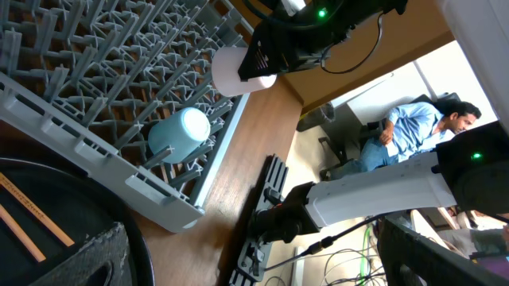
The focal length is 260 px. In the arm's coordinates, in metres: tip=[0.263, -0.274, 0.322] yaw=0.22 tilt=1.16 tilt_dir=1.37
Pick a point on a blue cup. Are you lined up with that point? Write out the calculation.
Blue cup: pixel (180, 132)
Spot straight below the gripper: (65, 275)
Offset right in the picture ≈ 0.068 m
Offset up in the picture ≈ 0.189 m
Picture right, in the arm's axes = (cos(yaw), sin(yaw)) = (cos(0.22), sin(0.22)) = (0.976, 0.218)
Picture up, in the arm's axes = (-sin(yaw), cos(yaw)) = (-0.218, 0.976)
Move = offset right * picture right + offset up * picture up = 0.068 * (0.976, 0.218) + 0.189 * (-0.218, 0.976) = (0.025, 0.199) m
Target = tip + move = (0.263, -0.274) + (0.025, 0.199) = (0.288, -0.075) m
Length of the move = sqrt(0.025^2 + 0.199^2) = 0.201 m
Lined up (within 0.02 m)? 0.201 >= 0.02, so no
